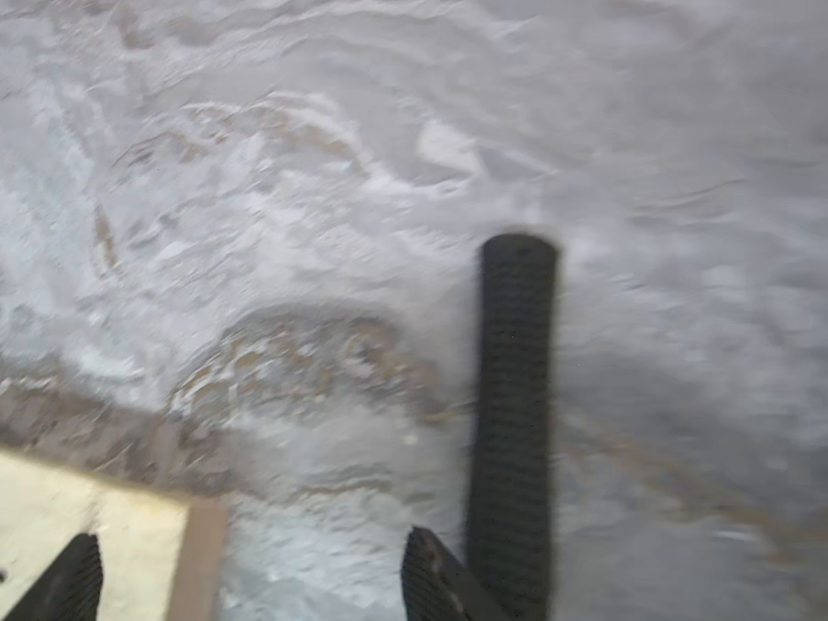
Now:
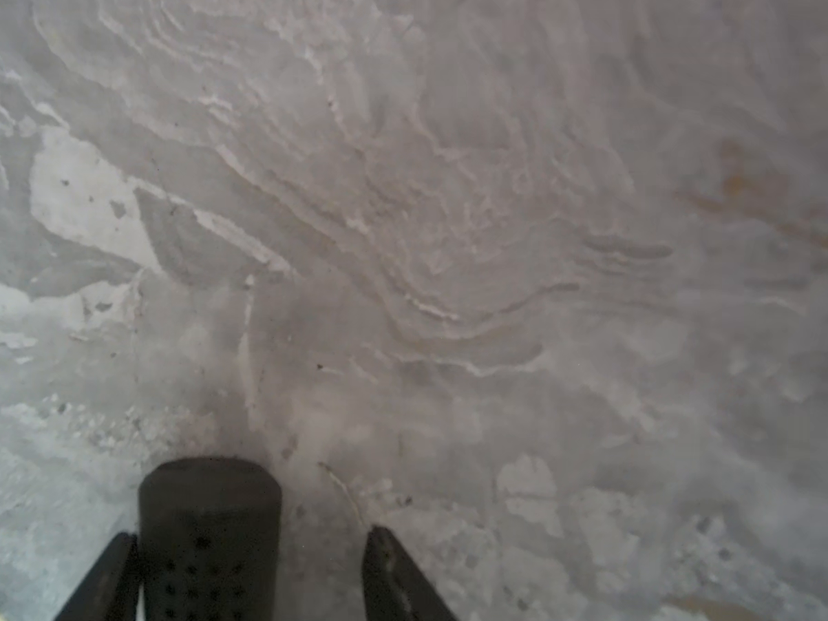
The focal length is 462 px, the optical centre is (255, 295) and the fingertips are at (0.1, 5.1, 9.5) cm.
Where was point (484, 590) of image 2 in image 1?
[698, 339]
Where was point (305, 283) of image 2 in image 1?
[568, 180]
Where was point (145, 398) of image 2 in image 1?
[473, 229]
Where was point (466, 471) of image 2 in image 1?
[680, 272]
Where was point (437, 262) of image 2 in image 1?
[651, 170]
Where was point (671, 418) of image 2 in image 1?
out of view
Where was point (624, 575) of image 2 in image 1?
[809, 338]
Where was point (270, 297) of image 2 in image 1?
[546, 186]
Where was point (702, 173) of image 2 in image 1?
out of view
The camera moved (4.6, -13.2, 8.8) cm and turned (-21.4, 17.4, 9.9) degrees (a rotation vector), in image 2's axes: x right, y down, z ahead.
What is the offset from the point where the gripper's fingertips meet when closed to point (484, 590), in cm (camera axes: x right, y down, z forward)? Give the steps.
Match in image 1: (698, 339)
Lens distortion: small
Corrected for the turn = (698, 339) rotated by (21.4, -17.4, -9.9) degrees = (488, 115)
Shift in y = 115 − 590 = -475 px
Pixels from centre = 115 − 295 = -180 px
Depth = (focal length × move down − pixels from centre × move ahead) ÷ shift = (462 × (-13.2) − (-180) × 8.8) ÷ (-475) = (-6098.4 − (-1584)) ÷ (-475) = -4514.4 ÷ (-475) = 9.5 cm
Right of the camera ≈ 4.7 cm
Down from the camera ≈ 5.7 cm
From the fingertips = (right, down, depth) − fingertips = (4.7, 5.7, 9.5) − (0.1, 5.1, 9.5) = (4.6, 0.6, 0.0) cm
Between the fingers? maybe
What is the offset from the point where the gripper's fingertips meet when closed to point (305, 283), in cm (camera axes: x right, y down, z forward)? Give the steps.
Match in image 1: (568, 180)
Lens distortion: small
Corrected for the turn = (568, 180) rotated by (21.4, -17.4, -9.9) degrees = (392, -44)
Shift in y = -44 − 283 = -327 px
Pixels from centre = -44 − 295 = -339 px
Depth = (focal length × move down − pixels from centre × move ahead) ÷ shift = (462 × (-13.2) − (-339) × 8.8) ÷ (-327) = (-6098.4 − (-2983.2)) ÷ (-327) = -3115.2 ÷ (-327) = 9.5 cm
Right of the camera = (x − centre x) × depth ÷ focal length = (305 − 255) × 9.5 ÷ 462 = 1.0 cm
Down from the camera = (y − centre y) × depth ÷ focal length = (283 − 295) × 9.5 ÷ 462 = -0.2 cm
From the fingertips = (right, down, depth) − fingertips = (1.0, -0.2, 9.5) − (0.1, 5.1, 9.5) = (0.9, -5.3, 0.0) cm
Between the fingers? no
